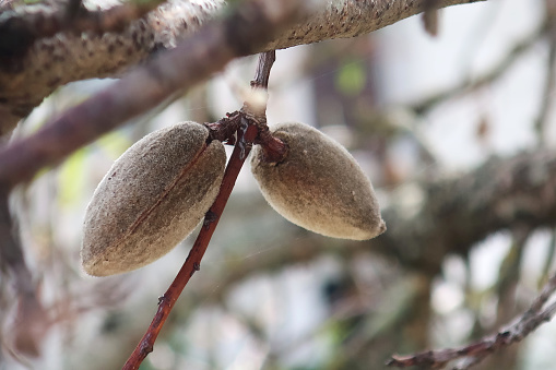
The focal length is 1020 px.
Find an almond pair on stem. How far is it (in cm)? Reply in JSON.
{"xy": [194, 181], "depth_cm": 23.7}
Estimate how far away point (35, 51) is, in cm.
21.0
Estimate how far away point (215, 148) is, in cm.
23.8
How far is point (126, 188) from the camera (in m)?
0.236
